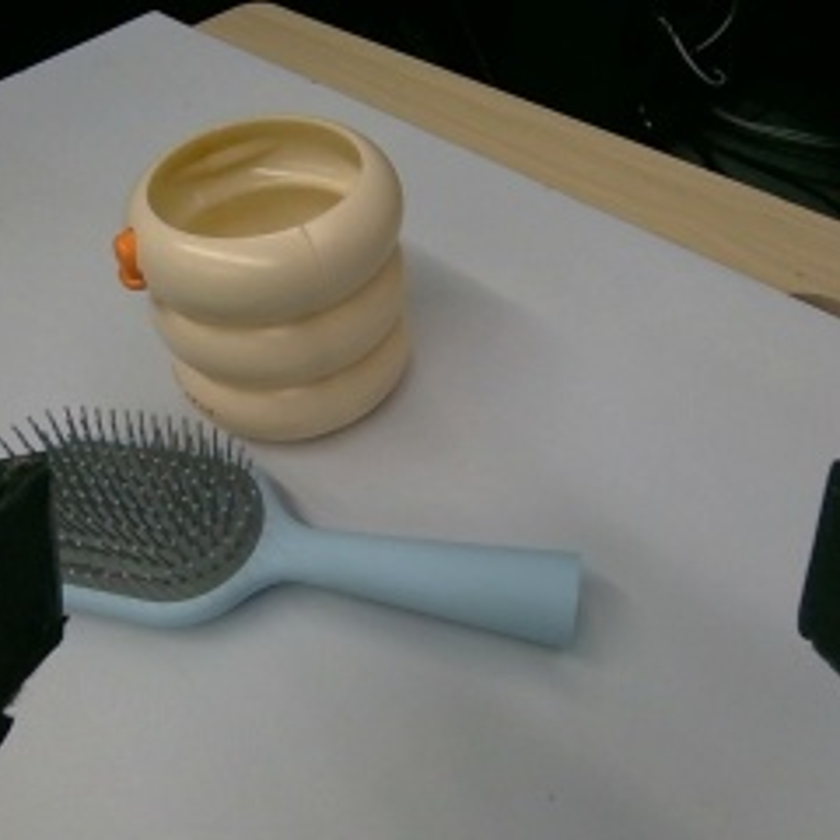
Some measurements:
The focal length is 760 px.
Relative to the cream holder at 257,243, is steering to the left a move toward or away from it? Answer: Toward.
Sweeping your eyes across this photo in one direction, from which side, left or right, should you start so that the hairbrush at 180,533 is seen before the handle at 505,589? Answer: Left.
